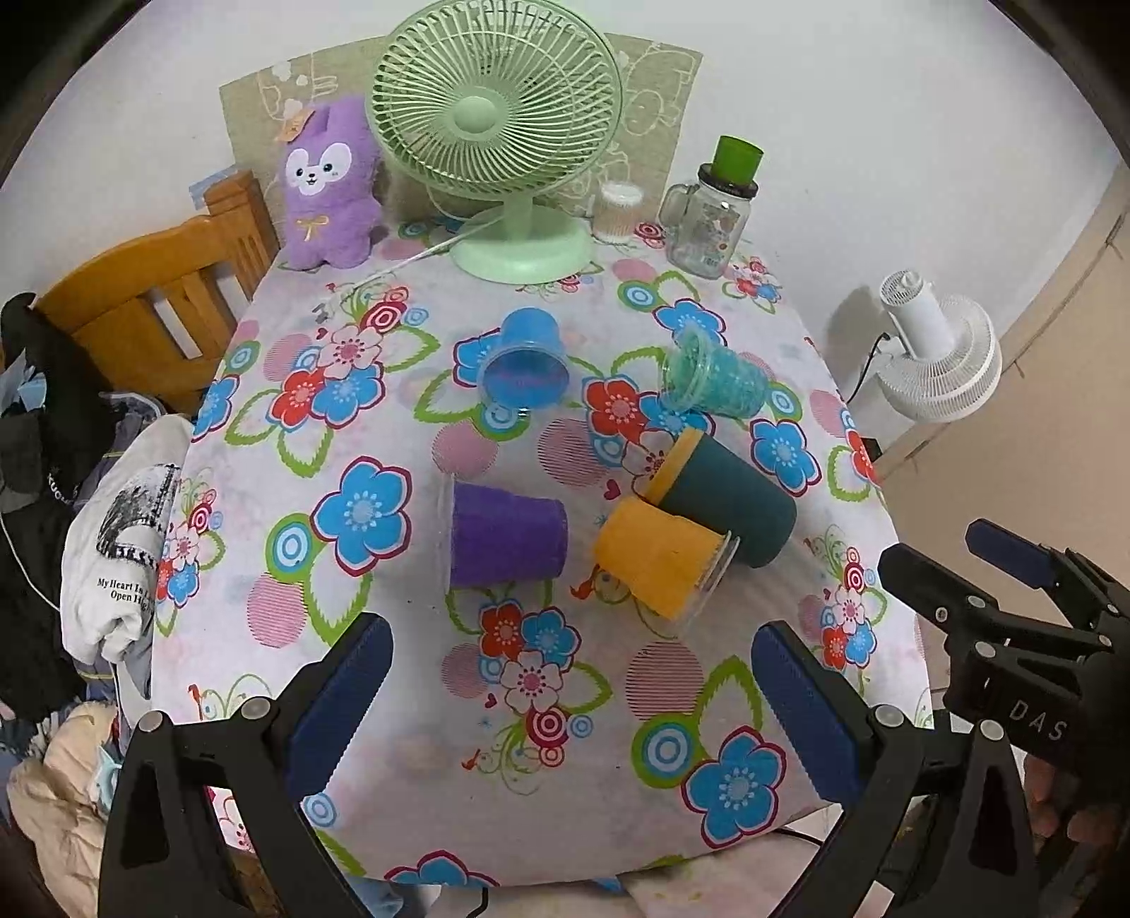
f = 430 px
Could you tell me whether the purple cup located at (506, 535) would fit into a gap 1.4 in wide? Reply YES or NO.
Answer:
NO
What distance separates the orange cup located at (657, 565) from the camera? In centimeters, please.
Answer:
The camera is 26.0 cm from the orange cup located at (657, 565).
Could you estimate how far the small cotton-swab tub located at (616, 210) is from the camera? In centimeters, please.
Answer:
The small cotton-swab tub located at (616, 210) sits about 45.3 cm away.
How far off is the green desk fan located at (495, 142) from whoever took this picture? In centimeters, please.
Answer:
Somewhere near 25.6 cm.
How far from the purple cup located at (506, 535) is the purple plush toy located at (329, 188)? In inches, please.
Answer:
Just about 17.6 in.
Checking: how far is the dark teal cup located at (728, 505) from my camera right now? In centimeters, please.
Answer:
Maybe 28.9 cm.
